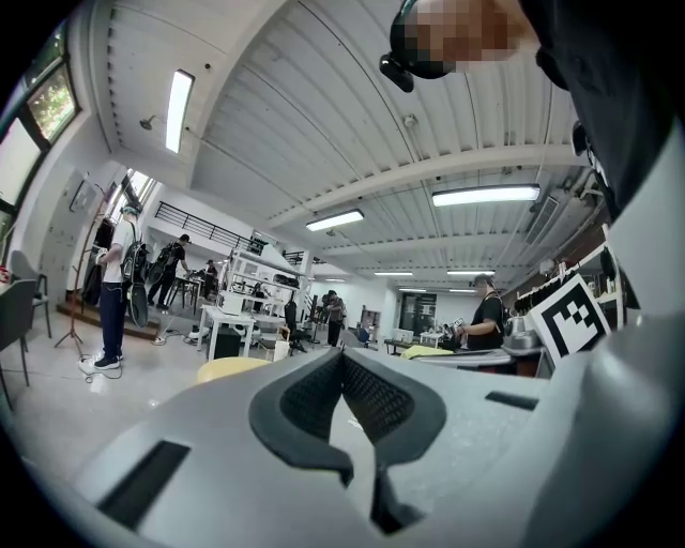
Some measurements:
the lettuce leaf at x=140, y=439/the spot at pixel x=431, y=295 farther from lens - no lettuce leaf visible
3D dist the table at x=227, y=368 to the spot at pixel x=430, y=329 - 22 ft
